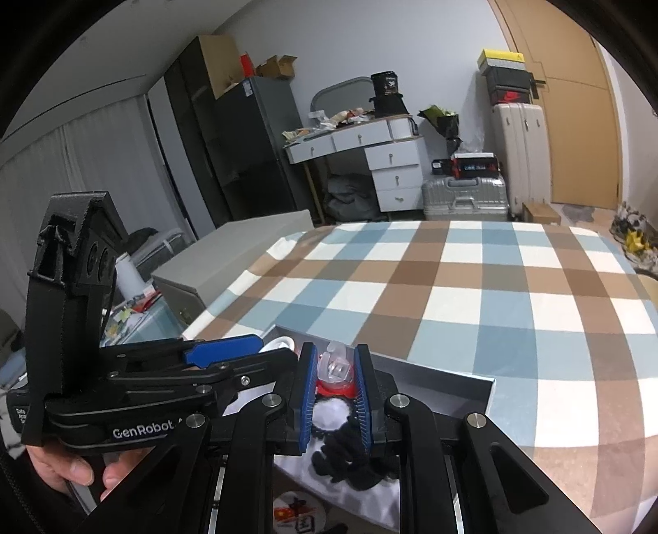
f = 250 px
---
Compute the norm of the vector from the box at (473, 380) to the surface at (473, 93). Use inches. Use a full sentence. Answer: The straight-line distance between the box at (473, 380) and the surface at (473, 93) is 78.9 inches.
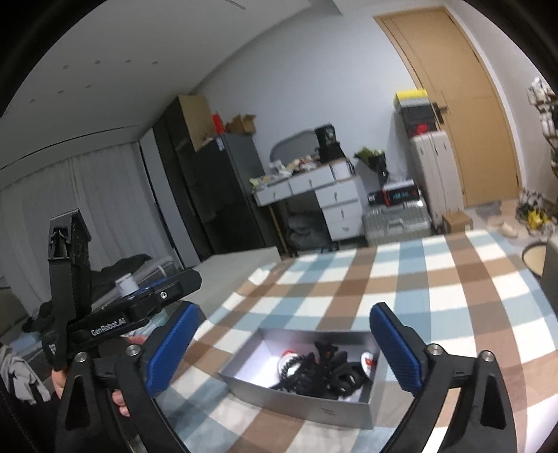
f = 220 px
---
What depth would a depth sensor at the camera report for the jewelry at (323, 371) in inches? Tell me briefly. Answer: The jewelry at (323, 371) sits 8.0 inches from the camera.
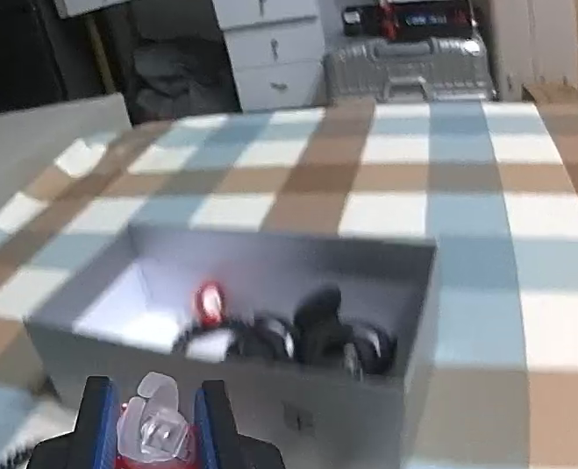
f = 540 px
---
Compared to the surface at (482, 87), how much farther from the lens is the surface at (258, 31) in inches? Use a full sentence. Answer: Subtracting the depth of the surface at (482, 87) from that of the surface at (258, 31) gives 12.5 inches.
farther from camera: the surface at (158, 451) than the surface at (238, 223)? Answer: no
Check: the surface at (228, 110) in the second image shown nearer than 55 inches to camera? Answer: no
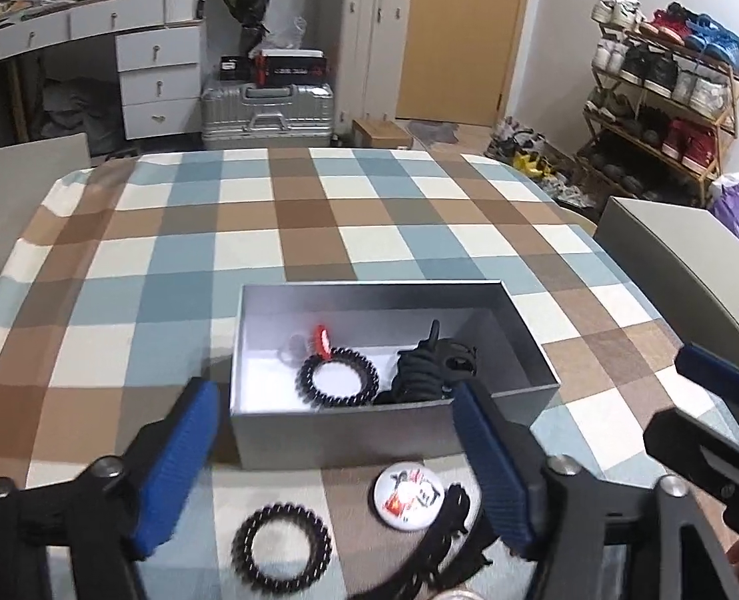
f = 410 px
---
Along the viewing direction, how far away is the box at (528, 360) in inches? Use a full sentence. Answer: From where the picture was taken, the box at (528, 360) is about 9.8 inches away.
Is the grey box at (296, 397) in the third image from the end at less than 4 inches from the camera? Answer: no
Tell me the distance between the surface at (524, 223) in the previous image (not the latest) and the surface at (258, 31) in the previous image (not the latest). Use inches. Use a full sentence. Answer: Going straight from the surface at (524, 223) in the previous image (not the latest) to the surface at (258, 31) in the previous image (not the latest) covers 59.2 inches.
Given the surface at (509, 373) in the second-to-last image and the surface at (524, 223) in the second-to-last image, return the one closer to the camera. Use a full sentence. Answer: Of the surface at (509, 373) in the second-to-last image and the surface at (524, 223) in the second-to-last image, nearest the camera position is the surface at (509, 373) in the second-to-last image.
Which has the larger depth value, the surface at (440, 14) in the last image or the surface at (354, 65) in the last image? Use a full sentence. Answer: Of the surface at (440, 14) in the last image and the surface at (354, 65) in the last image, the camera is farther from the surface at (440, 14) in the last image.
